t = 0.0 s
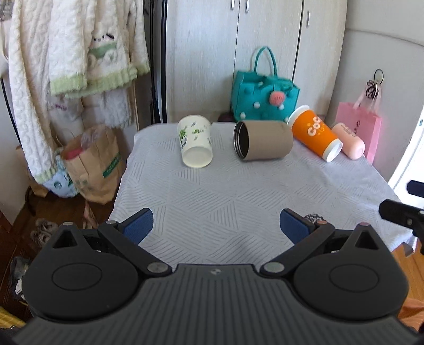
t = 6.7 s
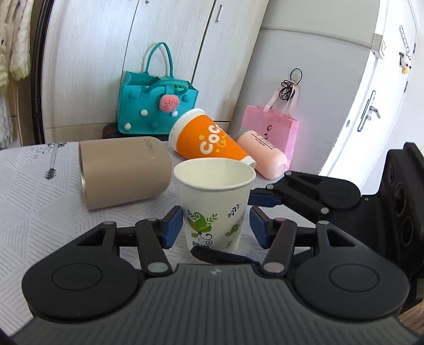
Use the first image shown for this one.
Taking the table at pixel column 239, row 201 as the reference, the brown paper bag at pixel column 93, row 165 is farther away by fifty-one centimetres.
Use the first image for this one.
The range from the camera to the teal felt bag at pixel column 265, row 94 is eighty centimetres.
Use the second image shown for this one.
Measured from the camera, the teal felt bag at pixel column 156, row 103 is sixty-seven centimetres away.
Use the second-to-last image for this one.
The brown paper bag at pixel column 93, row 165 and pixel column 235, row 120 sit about seventy-one centimetres from each other.
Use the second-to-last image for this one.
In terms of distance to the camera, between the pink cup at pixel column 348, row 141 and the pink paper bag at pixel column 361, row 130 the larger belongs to the pink paper bag.
